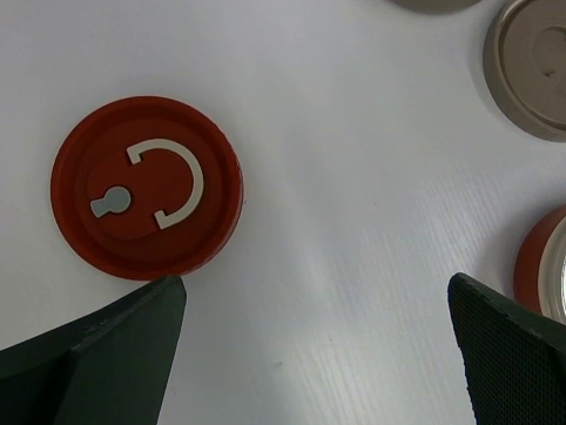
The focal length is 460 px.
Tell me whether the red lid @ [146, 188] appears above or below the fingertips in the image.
Above.
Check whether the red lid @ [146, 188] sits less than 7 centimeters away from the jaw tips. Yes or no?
No.
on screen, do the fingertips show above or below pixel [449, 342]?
Above.
